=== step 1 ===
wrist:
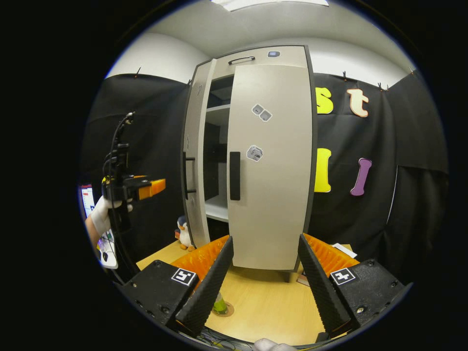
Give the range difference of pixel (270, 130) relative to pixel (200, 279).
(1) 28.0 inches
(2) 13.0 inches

(2) 13.0 inches

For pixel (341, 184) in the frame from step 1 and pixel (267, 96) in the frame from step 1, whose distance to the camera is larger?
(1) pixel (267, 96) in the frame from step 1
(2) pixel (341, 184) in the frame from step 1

(2) pixel (341, 184) in the frame from step 1

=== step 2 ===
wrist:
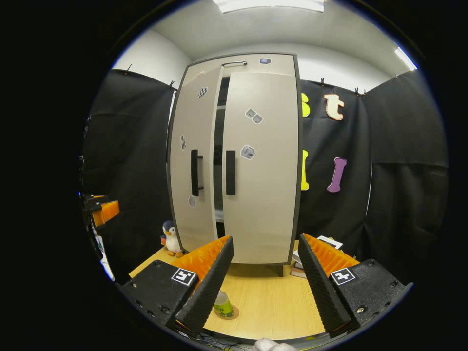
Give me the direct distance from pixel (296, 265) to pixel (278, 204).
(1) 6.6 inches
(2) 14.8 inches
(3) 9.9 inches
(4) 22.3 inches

(2) 14.8 inches

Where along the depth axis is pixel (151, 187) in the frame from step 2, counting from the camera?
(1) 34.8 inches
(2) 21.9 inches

(1) 34.8 inches

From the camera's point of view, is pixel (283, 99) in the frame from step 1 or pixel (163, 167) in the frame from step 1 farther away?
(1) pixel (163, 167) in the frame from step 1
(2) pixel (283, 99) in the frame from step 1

(1) pixel (163, 167) in the frame from step 1

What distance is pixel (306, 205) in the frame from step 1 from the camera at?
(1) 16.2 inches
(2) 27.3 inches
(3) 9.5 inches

(1) 16.2 inches

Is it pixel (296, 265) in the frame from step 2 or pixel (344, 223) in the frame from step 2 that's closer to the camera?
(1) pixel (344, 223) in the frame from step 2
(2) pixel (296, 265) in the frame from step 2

(2) pixel (296, 265) in the frame from step 2

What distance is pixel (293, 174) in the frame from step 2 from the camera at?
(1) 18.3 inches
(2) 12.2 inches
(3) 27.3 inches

(1) 18.3 inches

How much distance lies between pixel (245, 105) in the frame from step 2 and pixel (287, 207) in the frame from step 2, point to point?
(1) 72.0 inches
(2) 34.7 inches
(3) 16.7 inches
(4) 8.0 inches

(3) 16.7 inches

